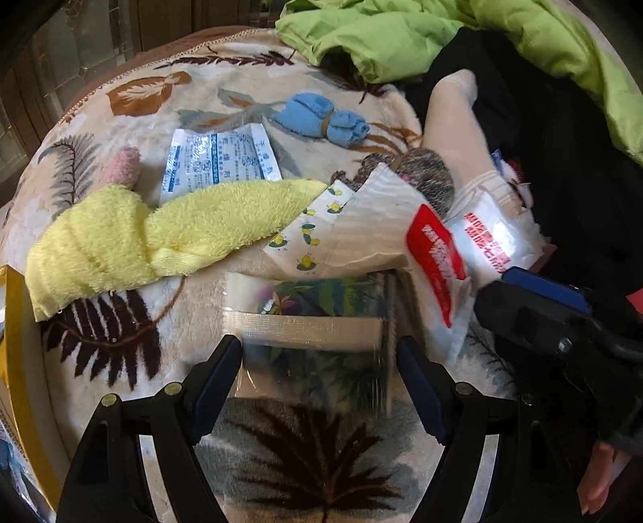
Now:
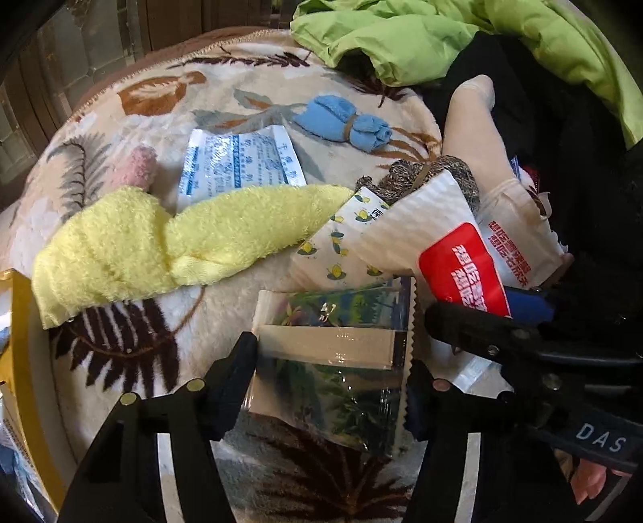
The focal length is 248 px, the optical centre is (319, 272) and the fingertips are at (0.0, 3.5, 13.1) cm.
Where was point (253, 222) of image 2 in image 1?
[228, 215]
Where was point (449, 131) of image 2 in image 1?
[429, 125]
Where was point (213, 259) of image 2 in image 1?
[190, 250]
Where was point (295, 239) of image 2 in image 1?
[268, 232]
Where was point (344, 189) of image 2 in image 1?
[317, 183]
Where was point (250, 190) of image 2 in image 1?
[225, 185]
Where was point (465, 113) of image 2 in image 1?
[446, 107]
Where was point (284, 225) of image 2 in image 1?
[257, 218]
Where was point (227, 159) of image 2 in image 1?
[206, 157]
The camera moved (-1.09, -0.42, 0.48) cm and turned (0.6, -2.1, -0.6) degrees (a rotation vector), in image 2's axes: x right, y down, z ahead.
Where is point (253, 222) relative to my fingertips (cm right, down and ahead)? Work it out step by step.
Match in image 1: (228, 215)
Lens distortion: too large to triangulate
Depth ≈ 12.3 cm
Right of the camera ≈ -3.4 cm
Down from the camera ≈ -2.6 cm
Offset = (right, down, depth) - fingertips = (-3.4, -2.6, 12.3) - (0.0, 3.5, 13.1) = (-3.4, -6.1, -0.8) cm
Is that point where the fingertips would close? no
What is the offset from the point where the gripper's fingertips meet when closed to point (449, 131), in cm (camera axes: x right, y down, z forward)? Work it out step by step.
Match in image 1: (429, 125)
Lens distortion: too large to triangulate
Depth ≈ 20.0 cm
Right of the camera ≈ 13.5 cm
Down from the camera ≈ -14.6 cm
Offset = (right, down, depth) - fingertips = (13.5, -14.6, 20.0) - (0.0, 3.5, 13.1) = (13.5, -18.1, 6.9) cm
Is that point where the fingertips would close? no
